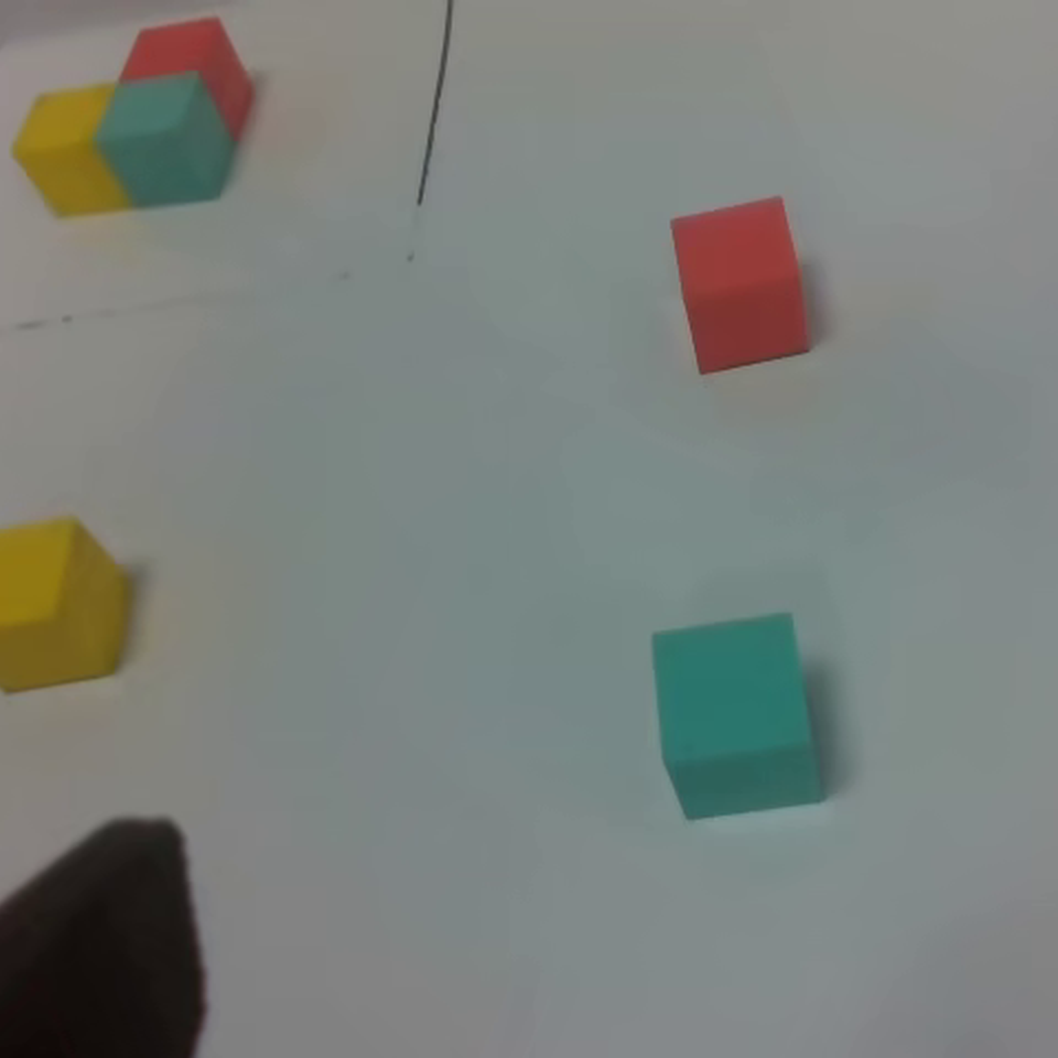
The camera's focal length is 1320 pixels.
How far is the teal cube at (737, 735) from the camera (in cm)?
36.0
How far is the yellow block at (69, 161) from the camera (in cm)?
56.9
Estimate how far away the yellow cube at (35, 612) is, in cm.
42.6
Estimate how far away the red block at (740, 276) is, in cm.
46.2
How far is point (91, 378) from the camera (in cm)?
53.3
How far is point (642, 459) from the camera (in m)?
0.455
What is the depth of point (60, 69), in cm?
69.0
